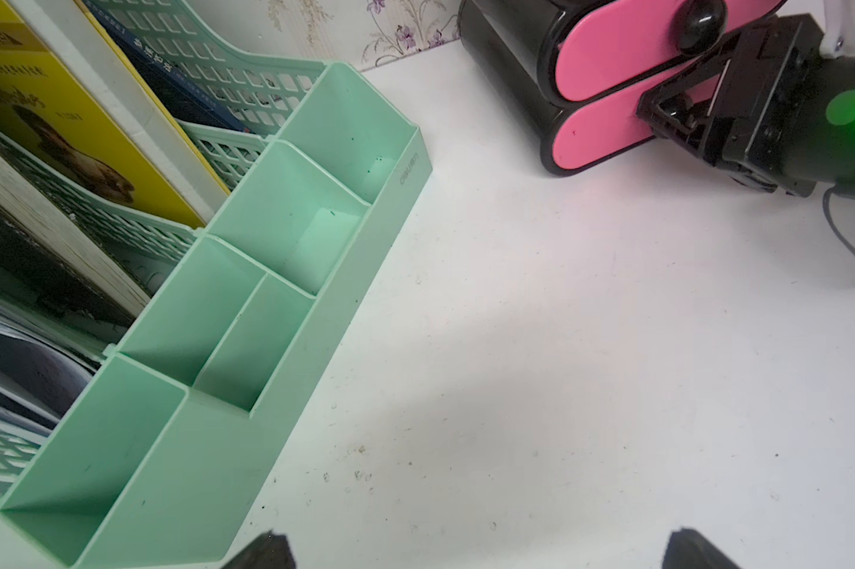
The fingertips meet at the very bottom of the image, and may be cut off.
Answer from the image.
You're looking through the wrist camera. How would you move to aim straight at the yellow book at column 10, row 55 in cm? Roughly is fine. Don't use digits.
Answer:
left twenty-eight centimetres / up twelve centimetres
Does aligning the hand with the green organizer at column 137, row 488 involve moving right? Return a boolean.
Answer:
false
how far in front of the tool tip is the green organizer at column 137, row 488, along the approach
Use cm. Roughly is fine. Don't use digits.
Answer:
seven centimetres
